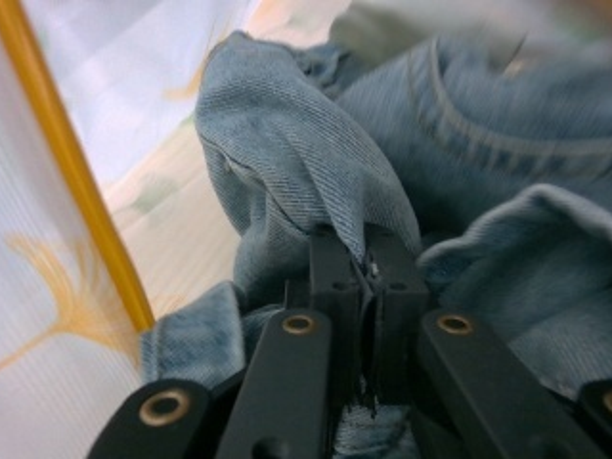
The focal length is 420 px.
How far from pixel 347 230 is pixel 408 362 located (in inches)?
1.18

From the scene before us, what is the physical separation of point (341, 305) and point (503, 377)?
0.100 feet

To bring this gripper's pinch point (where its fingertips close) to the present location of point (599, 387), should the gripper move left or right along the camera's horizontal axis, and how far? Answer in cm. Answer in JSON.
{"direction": "right", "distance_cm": 2.7}

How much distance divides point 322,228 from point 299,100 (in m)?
0.032

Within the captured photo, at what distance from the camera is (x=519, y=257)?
9.8 cm

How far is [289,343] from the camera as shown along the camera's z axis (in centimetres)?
6.7

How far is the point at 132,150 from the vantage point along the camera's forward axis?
334 millimetres

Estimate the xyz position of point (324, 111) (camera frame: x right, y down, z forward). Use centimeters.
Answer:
(0.4, -2.8, 10.0)

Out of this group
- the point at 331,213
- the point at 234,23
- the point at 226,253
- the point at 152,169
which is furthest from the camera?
the point at 234,23

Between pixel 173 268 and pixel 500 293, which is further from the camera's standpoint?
pixel 173 268

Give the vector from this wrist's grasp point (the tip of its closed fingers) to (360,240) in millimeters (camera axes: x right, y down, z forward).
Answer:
(-1, -5, -21)

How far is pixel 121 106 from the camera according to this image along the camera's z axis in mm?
372

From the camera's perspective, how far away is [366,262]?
0.090 m

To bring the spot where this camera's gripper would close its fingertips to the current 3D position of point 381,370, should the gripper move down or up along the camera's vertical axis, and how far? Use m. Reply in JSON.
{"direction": "down", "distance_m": 0.021}

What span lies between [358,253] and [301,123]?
0.112 ft

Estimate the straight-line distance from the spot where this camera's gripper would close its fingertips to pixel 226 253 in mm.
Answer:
154

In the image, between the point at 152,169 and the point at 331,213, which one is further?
the point at 152,169

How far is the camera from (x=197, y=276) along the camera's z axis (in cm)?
25.0

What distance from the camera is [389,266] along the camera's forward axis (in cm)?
8.5

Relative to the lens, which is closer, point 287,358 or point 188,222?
point 287,358

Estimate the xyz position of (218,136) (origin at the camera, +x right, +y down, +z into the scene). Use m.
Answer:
(-0.024, -0.025, 0.114)

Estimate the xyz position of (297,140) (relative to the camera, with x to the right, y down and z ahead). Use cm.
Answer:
(-0.2, -2.1, 9.6)

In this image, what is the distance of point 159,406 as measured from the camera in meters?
0.057

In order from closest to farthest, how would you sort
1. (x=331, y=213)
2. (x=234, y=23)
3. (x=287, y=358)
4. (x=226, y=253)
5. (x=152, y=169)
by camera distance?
(x=287, y=358), (x=331, y=213), (x=226, y=253), (x=152, y=169), (x=234, y=23)

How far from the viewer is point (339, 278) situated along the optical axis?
0.268ft

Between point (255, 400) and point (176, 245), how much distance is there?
8.87 inches
